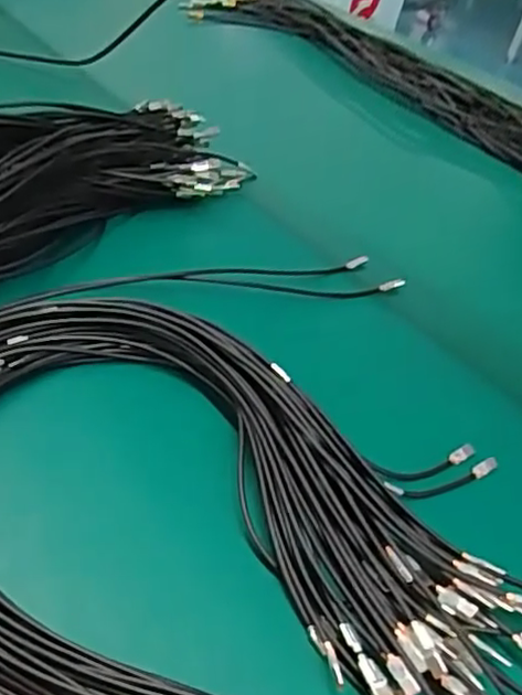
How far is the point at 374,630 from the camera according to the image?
36.6cm

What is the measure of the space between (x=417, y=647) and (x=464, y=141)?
0.786 metres

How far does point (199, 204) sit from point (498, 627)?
499 millimetres

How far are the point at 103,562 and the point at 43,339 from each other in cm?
17.4

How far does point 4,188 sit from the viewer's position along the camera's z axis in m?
0.586

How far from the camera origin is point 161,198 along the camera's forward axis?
2.346ft

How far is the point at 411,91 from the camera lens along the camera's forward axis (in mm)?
1082

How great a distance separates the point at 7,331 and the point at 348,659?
325 millimetres

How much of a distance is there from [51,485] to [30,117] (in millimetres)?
378

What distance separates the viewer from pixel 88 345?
511mm

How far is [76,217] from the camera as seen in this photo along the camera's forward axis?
64.2 centimetres

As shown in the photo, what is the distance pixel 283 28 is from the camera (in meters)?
1.273

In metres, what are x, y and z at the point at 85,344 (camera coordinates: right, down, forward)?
(-0.137, 0.000, 0.510)

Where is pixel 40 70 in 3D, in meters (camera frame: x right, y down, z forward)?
(-0.313, -0.372, 0.972)

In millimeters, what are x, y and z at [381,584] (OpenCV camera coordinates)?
(67, 139, 391)

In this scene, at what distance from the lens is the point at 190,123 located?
803 millimetres

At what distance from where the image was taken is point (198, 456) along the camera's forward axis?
49.5cm
